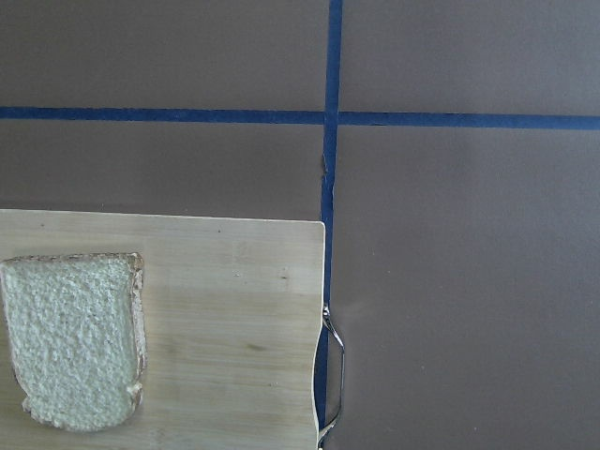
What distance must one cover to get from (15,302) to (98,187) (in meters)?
0.110

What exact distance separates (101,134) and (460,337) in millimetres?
330

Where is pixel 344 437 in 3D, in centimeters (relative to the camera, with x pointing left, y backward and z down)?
(-3.5, -34.8, 17.2)

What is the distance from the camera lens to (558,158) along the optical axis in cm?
32.8

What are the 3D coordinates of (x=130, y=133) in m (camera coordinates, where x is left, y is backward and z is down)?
(0.139, -0.352, -0.073)

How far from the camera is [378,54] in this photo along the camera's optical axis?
335mm

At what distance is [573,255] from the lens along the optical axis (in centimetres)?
33.0

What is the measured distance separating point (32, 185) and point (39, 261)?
68mm

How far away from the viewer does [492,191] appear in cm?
33.3

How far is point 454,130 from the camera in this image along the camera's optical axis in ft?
1.092

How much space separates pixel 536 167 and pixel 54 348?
0.402 m

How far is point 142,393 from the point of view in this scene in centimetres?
34.7

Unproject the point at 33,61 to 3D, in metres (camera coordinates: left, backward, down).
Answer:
(0.221, -0.356, -0.134)

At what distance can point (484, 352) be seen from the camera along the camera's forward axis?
338 mm

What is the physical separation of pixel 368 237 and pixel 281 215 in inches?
2.80

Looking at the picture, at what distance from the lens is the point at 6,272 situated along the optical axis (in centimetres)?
34.0

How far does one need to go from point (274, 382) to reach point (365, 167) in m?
0.183

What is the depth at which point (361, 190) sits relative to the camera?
0.340 m
